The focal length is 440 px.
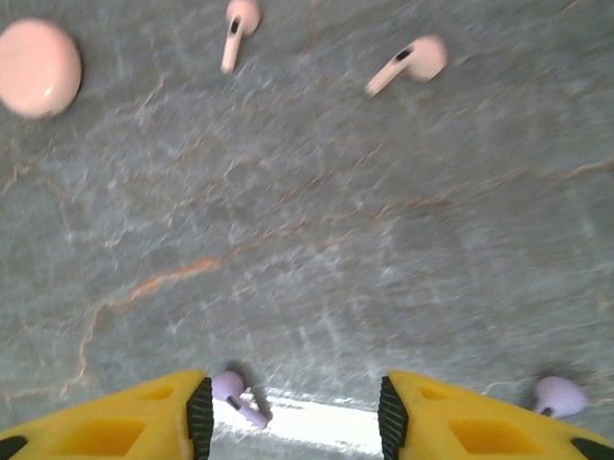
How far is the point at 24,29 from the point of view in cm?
21.6

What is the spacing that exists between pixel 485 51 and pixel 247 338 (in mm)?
164

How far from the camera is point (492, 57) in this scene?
7.01 inches

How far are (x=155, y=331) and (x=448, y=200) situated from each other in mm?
156

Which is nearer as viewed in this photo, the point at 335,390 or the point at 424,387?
the point at 424,387

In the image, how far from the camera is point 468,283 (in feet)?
0.600

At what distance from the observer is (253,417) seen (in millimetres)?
202

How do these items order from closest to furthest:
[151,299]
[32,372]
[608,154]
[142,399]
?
[142,399] → [608,154] → [151,299] → [32,372]

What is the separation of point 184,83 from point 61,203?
97mm

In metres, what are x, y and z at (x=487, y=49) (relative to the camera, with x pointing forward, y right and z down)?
(0.179, 0.074, -0.074)

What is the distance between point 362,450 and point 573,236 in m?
0.127

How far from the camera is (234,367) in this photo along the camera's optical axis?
0.693 feet

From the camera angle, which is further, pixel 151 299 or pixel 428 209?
pixel 151 299

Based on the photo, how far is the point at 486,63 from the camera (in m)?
0.179

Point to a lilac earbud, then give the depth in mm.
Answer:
[232, 391], 202 mm

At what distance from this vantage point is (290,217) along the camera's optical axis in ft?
0.662

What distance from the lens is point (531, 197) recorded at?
17.6 cm

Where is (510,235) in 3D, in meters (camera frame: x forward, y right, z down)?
(0.178, 0.082, 0.002)
